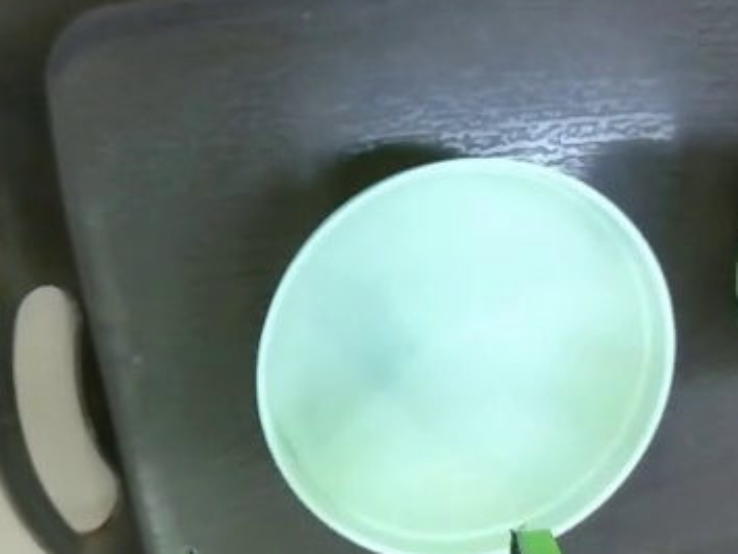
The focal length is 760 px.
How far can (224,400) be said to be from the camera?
0.24 metres

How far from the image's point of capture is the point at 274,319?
7.33 inches

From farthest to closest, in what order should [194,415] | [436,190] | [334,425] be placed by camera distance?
[194,415], [334,425], [436,190]

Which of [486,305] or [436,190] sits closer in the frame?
[436,190]

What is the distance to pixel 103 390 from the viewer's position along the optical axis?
0.24m

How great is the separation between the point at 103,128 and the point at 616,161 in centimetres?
16.6

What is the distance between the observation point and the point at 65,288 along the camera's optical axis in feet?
0.74

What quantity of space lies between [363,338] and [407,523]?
0.06 metres

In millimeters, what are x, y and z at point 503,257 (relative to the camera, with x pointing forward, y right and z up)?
(226, 41, 6)

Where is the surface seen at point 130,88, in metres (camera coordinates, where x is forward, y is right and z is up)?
(0.221, -0.073, 0.059)

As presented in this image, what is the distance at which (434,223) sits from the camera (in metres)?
0.22

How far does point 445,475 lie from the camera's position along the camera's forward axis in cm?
23.2

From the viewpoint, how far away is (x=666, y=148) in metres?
0.24

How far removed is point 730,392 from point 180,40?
232 millimetres

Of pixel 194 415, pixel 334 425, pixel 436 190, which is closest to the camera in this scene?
pixel 436 190

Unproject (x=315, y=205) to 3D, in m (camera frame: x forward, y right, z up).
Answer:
(0.235, -0.016, 0.022)

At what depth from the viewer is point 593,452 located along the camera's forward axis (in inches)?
8.49

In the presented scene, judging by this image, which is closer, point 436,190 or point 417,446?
point 436,190

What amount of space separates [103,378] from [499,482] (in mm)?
133

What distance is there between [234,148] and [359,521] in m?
0.12

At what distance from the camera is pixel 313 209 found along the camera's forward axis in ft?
0.77

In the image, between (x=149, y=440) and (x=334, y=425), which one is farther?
(x=149, y=440)

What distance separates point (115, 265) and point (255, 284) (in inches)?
1.78
